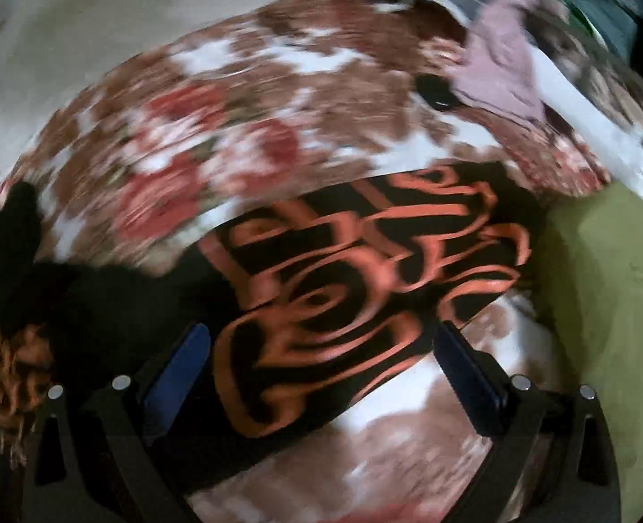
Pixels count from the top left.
the bedspread at x=233, y=137 range from camera: 31.1 cm
nearer the camera, the printed sleeve at x=368, y=290 or the mauve cloth at x=499, y=74: the printed sleeve
estimated depth of point x=538, y=284: 19.7 cm
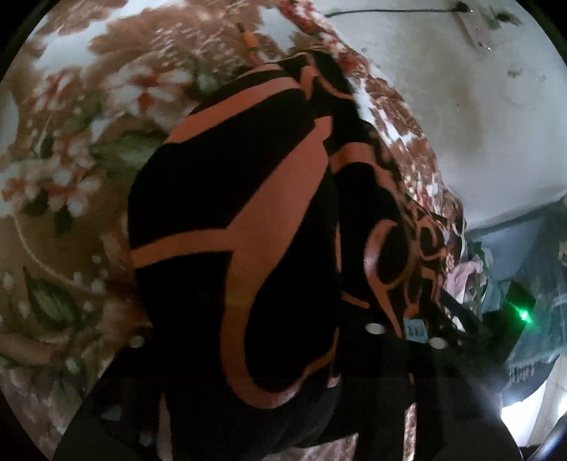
point x=425, y=170 range from camera: 60.6 cm
nearer the camera, point x=131, y=138 or point x=451, y=209: point x=131, y=138
estimated depth of point x=115, y=314: 7.0 cm
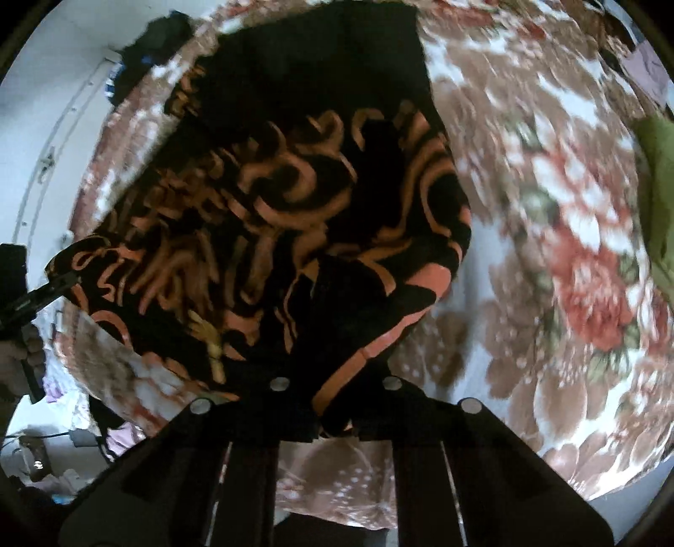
the garment at x=294, y=201 range from camera: 22.9 cm
nearer the camera, point x=240, y=192 or point x=411, y=363: point x=411, y=363
estimated depth of the bedspread at x=548, y=252: 19.0 cm
